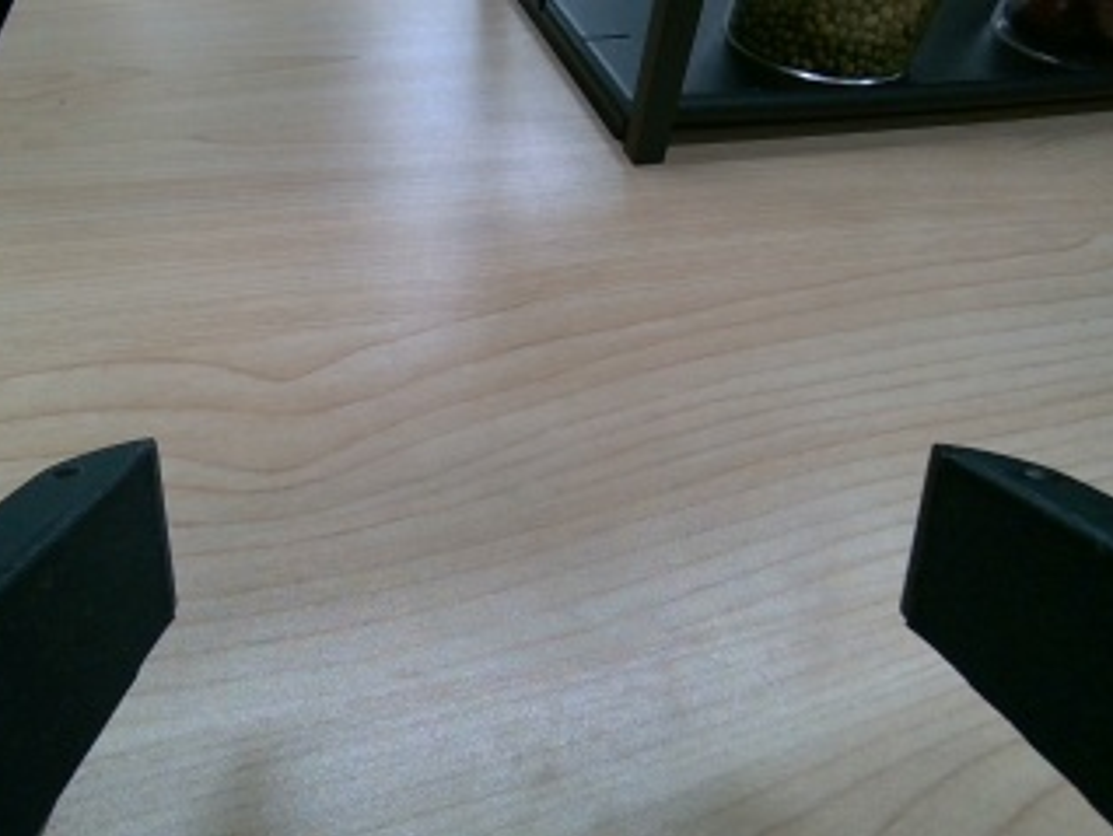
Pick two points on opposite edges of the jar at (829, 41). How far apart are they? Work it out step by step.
Actual span ≈ 5.7 cm
Edges: (733, 41), (918, 41)
Apparent span = 918 - 733 = 185 px
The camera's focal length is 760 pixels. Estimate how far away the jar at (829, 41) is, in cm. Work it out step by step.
Depth = focal length × actual span / apparent span = 760 × 5.7 / 185 = 23.4 cm
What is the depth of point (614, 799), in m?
0.109
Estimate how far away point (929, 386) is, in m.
0.167
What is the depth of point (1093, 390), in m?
0.168
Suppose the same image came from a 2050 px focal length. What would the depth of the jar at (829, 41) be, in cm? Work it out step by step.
Depth = focal length × actual span / apparent span = 2050 × 5.7 / 185 = 63.2 cm
